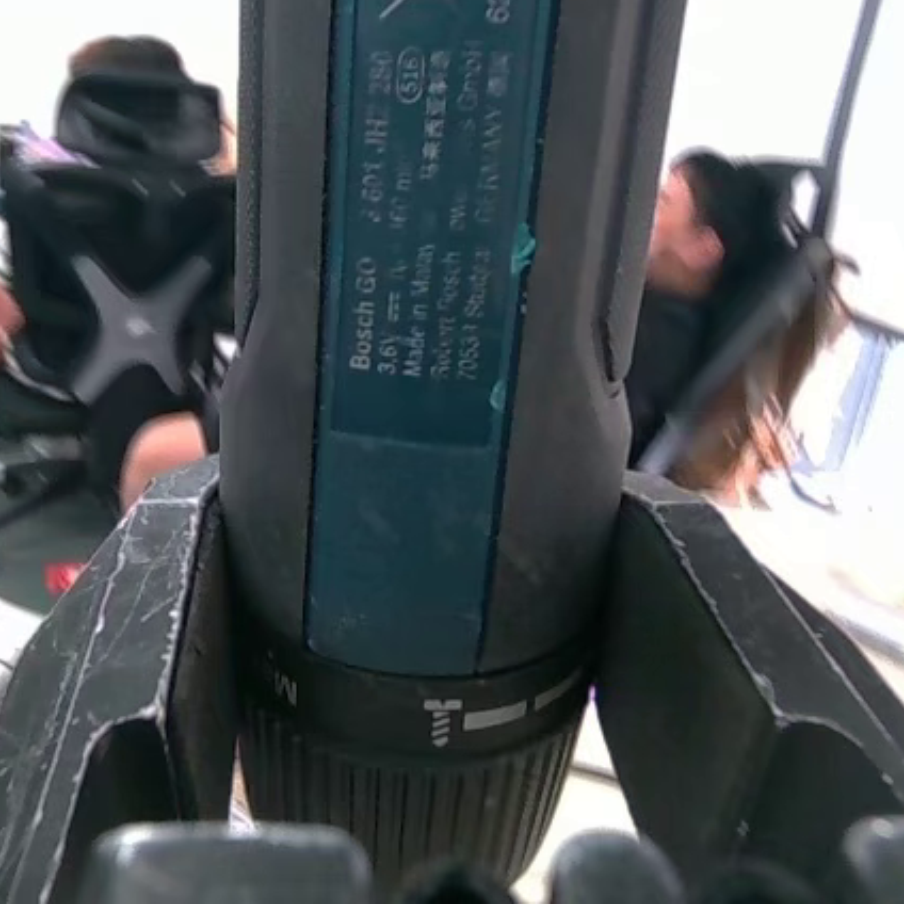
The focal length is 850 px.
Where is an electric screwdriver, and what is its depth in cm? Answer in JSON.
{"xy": [455, 141], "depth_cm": 6.0}
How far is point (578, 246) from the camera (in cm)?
6.2
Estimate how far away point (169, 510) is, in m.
0.08
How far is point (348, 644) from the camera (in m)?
0.07
